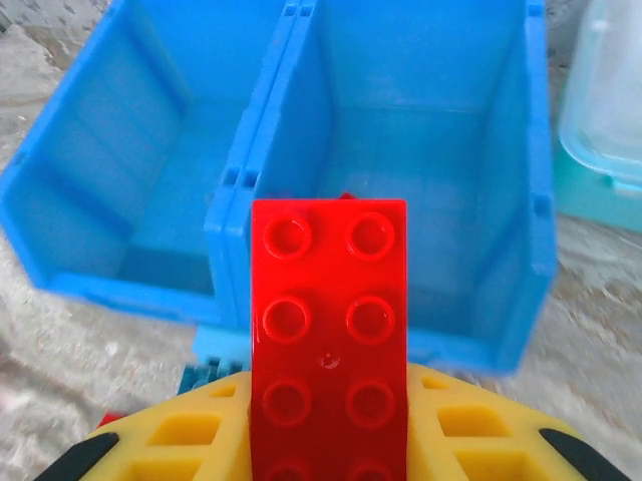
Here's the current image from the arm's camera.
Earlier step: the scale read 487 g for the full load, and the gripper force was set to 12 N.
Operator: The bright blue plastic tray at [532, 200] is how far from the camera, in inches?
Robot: 7.0 in
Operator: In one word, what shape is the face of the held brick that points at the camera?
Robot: Rectangular
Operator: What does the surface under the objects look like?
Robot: It is a mottled grey and beige surface that looks like stone.
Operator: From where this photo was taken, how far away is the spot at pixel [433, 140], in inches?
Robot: 13.0 in
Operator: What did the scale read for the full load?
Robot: It read 487 g.
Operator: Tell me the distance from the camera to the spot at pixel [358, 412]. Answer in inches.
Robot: 2.8 in
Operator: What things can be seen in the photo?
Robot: There is a red toy brick held by yellow gripper fingers, two blue bins, a clear and teal container, and some partly hidden blue and red pieces.
